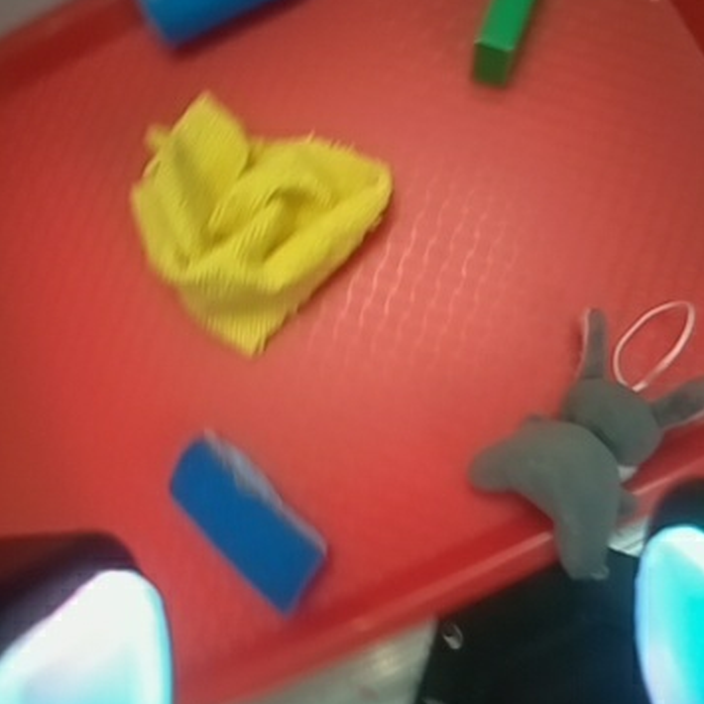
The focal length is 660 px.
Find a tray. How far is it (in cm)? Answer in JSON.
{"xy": [647, 167], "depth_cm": 27.1}
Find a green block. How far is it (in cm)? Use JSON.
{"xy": [510, 6], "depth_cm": 25.7}
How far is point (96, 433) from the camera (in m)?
0.271
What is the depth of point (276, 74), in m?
0.283
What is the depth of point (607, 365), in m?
0.258
